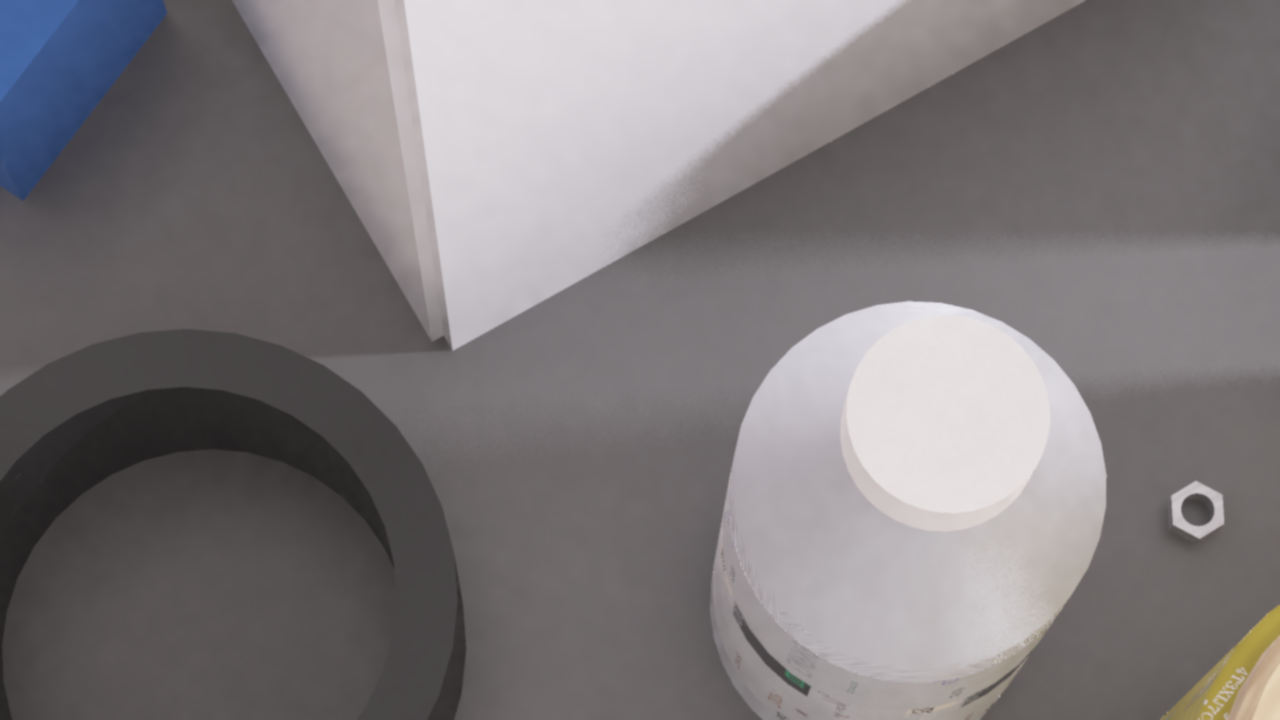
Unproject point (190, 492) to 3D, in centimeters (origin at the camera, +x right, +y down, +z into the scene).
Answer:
(-8.5, 2.5, 66.6)

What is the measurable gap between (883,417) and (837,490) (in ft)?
0.076

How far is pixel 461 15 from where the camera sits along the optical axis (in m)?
0.509

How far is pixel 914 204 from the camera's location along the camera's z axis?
2.240ft

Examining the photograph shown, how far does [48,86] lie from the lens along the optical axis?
0.654 m

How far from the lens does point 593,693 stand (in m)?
0.657

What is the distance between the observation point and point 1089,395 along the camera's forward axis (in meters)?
0.674

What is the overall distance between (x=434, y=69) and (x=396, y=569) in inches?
4.77

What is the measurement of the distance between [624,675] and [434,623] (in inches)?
2.31

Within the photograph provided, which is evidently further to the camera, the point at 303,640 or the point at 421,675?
the point at 303,640

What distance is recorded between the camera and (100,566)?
66.2cm

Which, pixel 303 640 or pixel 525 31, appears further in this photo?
pixel 303 640

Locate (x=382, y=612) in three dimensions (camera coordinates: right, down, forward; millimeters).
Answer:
(-48, 47, 661)

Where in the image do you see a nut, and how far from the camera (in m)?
(1205, 497), 0.665 m

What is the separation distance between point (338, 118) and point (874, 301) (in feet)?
0.383

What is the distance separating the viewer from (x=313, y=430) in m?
0.620

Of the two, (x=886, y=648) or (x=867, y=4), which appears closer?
(x=886, y=648)

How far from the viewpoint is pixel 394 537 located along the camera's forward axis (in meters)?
0.615
